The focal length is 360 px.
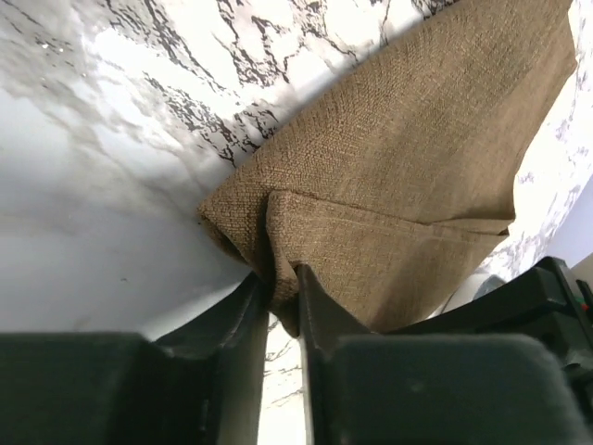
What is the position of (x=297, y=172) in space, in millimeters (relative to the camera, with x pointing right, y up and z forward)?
(0, 20, 135)

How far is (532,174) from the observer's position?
38.5 cm

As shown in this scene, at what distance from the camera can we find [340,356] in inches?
1.29

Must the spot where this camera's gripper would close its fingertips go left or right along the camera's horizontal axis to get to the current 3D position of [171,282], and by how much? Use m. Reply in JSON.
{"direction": "left", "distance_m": 0.037}

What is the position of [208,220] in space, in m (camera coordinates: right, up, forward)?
(-0.030, 0.002, 0.120)

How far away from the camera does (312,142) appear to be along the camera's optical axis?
0.133 m

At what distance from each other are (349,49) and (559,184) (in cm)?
50.4

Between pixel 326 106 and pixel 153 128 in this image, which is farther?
pixel 326 106

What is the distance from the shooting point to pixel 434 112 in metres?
0.182

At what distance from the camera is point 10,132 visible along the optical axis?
7.8cm

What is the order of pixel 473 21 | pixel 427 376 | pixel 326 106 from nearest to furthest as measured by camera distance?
pixel 427 376 < pixel 326 106 < pixel 473 21

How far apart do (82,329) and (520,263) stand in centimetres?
62.1

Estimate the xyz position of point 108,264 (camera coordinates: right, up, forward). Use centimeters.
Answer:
(-5.6, -1.1, 10.7)

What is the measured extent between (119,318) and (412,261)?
0.606 ft

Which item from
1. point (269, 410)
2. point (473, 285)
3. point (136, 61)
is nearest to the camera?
point (136, 61)

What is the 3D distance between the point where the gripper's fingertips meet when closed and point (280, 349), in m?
0.064

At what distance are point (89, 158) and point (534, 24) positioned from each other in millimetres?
247

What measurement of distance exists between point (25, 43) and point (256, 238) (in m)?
0.083

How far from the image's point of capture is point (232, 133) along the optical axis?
115 mm

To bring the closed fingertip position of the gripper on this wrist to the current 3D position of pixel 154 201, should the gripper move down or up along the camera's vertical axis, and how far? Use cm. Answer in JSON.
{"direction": "up", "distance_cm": 2.6}

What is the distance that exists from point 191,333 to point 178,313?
5.8 centimetres

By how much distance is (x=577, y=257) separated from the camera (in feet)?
2.283

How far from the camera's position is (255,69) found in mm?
111

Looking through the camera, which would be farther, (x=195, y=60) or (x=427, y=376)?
(x=195, y=60)

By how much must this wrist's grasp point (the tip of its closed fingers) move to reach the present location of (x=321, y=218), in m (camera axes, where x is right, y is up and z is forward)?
(0.016, 0.022, 0.007)

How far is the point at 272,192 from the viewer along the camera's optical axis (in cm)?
13.0
